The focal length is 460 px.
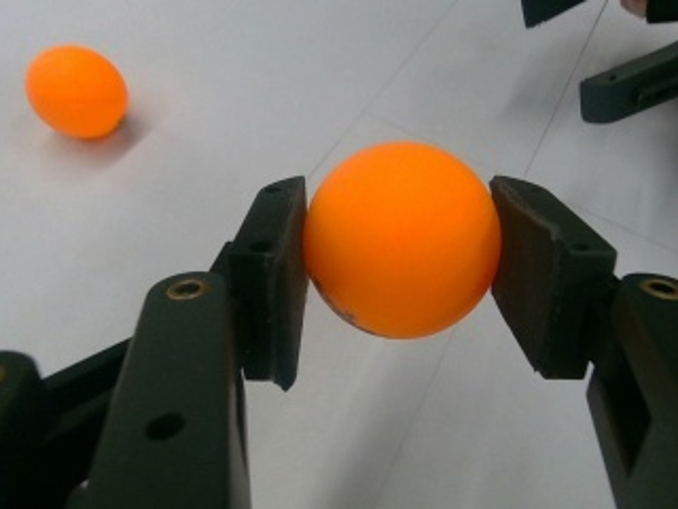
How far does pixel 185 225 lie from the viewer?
0.205 m

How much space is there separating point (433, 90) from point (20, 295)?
8.96 inches

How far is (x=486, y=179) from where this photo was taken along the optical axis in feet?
0.755

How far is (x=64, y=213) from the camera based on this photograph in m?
0.205

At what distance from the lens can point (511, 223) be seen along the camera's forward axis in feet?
0.325

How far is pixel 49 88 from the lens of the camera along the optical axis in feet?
0.660

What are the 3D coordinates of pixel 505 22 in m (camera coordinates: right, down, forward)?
(0.117, -0.162, 0.312)

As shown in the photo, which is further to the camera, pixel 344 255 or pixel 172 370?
pixel 344 255

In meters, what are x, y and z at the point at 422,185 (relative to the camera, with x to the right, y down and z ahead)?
(0.018, -0.015, 0.098)

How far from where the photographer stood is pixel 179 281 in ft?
0.269

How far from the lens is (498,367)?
17.5 centimetres

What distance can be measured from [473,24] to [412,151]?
25.5 centimetres

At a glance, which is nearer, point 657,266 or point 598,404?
point 598,404

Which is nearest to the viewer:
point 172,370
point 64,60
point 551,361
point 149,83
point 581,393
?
point 172,370

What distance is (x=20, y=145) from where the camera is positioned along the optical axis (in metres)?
0.226

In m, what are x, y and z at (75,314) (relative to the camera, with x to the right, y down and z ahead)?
(-0.100, 0.023, 0.180)

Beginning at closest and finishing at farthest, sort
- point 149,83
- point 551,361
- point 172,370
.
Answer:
point 172,370
point 551,361
point 149,83

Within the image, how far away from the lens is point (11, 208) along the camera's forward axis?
8.08 inches

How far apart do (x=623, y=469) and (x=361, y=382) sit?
0.110m

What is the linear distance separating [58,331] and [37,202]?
0.220ft

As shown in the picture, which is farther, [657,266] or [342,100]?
[342,100]

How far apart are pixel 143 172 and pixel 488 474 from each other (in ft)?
0.637
